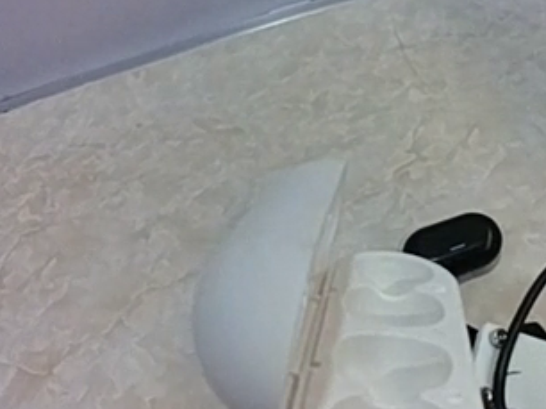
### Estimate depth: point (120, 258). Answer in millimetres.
456

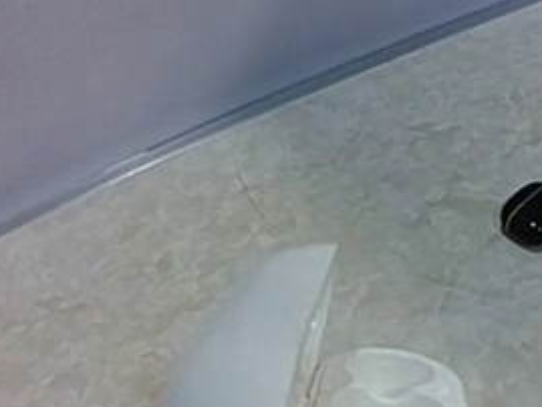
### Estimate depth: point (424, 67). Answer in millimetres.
658

